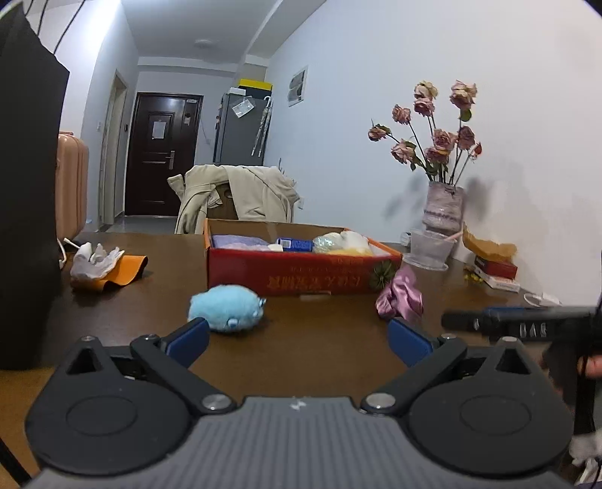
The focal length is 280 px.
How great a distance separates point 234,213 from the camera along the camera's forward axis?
4.034ft

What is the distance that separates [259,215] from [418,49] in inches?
42.80

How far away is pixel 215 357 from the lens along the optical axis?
0.26m

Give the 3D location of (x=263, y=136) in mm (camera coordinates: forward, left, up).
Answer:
(3009, 424, 1306)

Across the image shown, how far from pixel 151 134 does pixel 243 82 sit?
207.8 centimetres

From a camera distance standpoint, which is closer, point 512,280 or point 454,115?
point 512,280

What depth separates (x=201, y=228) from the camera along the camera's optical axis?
1135 millimetres

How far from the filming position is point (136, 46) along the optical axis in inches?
109.04

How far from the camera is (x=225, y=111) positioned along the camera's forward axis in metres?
2.77

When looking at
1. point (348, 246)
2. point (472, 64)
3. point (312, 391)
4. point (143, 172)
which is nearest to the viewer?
point (312, 391)

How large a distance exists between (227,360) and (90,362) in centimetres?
19.5

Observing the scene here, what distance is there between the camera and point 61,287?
30.2 centimetres

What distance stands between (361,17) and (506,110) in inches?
50.07

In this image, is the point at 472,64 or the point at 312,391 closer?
the point at 312,391

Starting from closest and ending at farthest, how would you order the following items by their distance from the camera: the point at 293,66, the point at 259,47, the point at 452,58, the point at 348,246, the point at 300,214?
the point at 348,246
the point at 452,58
the point at 300,214
the point at 293,66
the point at 259,47

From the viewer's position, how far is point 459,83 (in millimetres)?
548

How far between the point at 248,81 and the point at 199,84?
1.69 metres

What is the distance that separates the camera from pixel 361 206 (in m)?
1.42

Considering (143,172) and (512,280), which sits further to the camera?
(143,172)

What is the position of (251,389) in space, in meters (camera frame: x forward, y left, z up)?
(0.221, 0.042, -0.121)

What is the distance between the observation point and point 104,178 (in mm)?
3032

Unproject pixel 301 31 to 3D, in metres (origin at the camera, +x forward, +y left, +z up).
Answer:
(2.206, -0.009, 2.220)

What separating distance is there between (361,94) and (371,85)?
0.10 m
